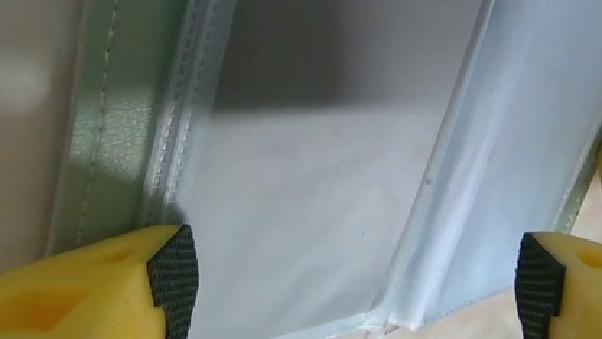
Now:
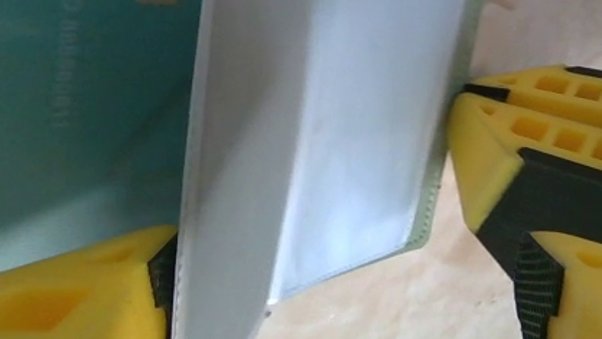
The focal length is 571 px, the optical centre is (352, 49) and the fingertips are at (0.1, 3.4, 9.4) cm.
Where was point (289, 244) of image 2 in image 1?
[442, 270]
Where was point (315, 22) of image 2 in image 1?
[504, 40]
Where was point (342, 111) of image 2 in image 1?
[512, 139]
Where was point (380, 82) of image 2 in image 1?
[550, 106]
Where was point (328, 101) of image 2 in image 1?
[503, 129]
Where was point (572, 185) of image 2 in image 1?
out of view
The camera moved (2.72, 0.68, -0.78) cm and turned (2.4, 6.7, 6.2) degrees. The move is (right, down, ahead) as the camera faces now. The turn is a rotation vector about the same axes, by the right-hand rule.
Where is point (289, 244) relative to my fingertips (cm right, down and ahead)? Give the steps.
Same point in image 1: (442, 270)
Lens distortion: small
Corrected for the turn = (442, 270) rotated by (-2.4, -6.7, -6.2) degrees = (400, 287)
Parallax in x = 400 - 289 = 111 px
Pixels from centre = 400 - 352 = 48 px
Depth = (focal length * move right - pixels from centre * move ahead) / parallax = (571 * 2.72 - 48 * (-0.78)) / 111 = (1553.12 - (-37.44)) / 111 = 1590.56 / 111 = 14.3 cm
Right of the camera = (x - centre x) * depth / focal length = (289 - 352) * 14.3 / 571 = -1.6 cm
Down from the camera = (y - centre y) * depth / focal length = (244 - 49) * 14.3 / 571 = 4.9 cm
Offset = (right, down, depth) - fingertips = (-1.6, 4.9, 14.3) - (0.1, 3.4, 9.4) = (-1.7, 1.5, 4.9) cm
Between the fingers? no
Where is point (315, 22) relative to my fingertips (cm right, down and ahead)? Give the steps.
Same point in image 1: (504, 40)
Lens distortion: small
Corrected for the turn = (504, 40) rotated by (-2.4, -6.7, -6.2) degrees = (434, 51)
Parallax in x = 434 - 315 = 119 px
Pixels from centre = 434 - 352 = 82 px
Depth = (focal length * move right - pixels from centre * move ahead) / parallax = (571 * 2.72 - 82 * (-0.78)) / 119 = (1553.12 - (-63.96)) / 119 = 1617.08 / 119 = 13.6 cm
Right of the camera = (x - centre x) * depth / focal length = (315 - 352) * 13.6 / 571 = -0.9 cm
Down from the camera = (y - centre y) * depth / focal length = (22 - 49) * 13.6 / 571 = -0.6 cm
Offset = (right, down, depth) - fingertips = (-0.9, -0.6, 13.6) - (0.1, 3.4, 9.4) = (-1.0, -4.0, 4.2) cm
Between the fingers? no
